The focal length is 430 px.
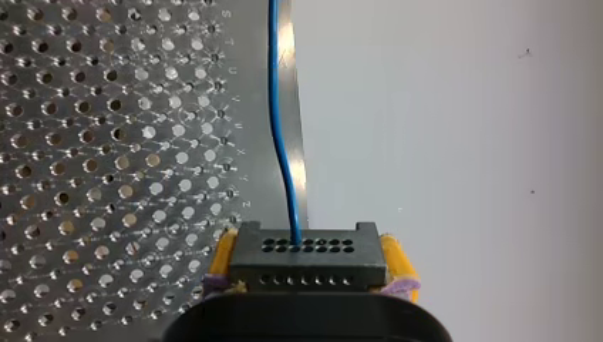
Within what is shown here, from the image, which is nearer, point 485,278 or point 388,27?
point 388,27

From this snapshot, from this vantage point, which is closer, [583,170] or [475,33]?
[475,33]

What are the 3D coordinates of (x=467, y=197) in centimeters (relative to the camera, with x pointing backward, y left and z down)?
(-40.5, -15.5, 1.3)

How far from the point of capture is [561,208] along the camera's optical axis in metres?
0.440

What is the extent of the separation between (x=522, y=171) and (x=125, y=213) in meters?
0.362

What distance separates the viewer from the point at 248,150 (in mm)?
325

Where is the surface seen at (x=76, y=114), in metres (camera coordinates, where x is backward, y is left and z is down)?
(-0.290, 0.153, -0.046)

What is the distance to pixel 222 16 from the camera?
31.4cm

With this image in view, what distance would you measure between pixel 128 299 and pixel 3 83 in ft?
0.543

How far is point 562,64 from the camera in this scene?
0.426 m

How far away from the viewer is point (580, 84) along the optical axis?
435 mm

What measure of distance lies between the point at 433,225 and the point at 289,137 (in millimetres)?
164

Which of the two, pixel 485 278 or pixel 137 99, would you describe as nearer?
pixel 137 99

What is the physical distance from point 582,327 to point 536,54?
0.291 m

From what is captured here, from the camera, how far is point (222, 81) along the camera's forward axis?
31.7cm

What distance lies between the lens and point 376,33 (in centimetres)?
36.3

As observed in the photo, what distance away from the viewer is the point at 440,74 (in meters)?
0.386
